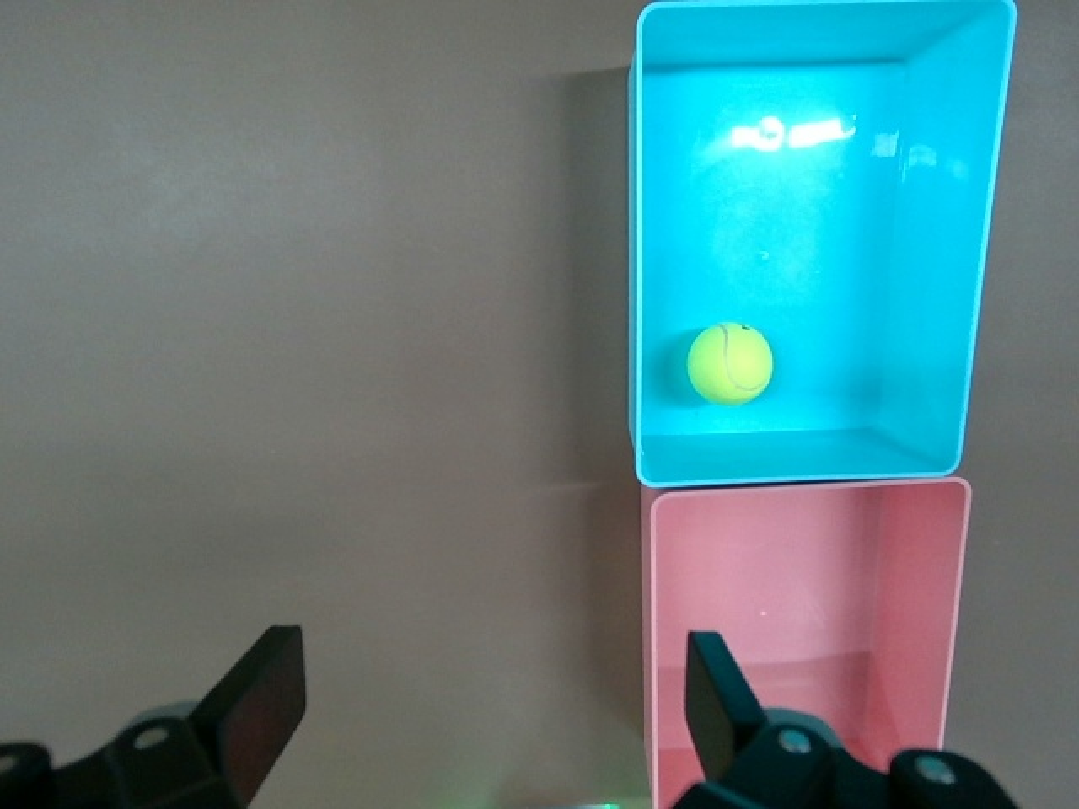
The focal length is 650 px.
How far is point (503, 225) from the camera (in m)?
0.526
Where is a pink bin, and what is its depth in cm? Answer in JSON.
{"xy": [826, 582], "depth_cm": 60.0}
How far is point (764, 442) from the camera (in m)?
0.550
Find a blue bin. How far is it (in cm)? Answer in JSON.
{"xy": [815, 142], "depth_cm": 51.8}
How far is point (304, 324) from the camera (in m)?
0.541
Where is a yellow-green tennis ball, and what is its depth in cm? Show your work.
Pixel: (729, 363)
Edges: (688, 363), (773, 363)
Size in the image = 773 − 688 = 85 px
Actual size ≈ 6.4 cm
Depth = focal length × actual size / size in the image = 650 × 6.4 / 85 = 48.9 cm
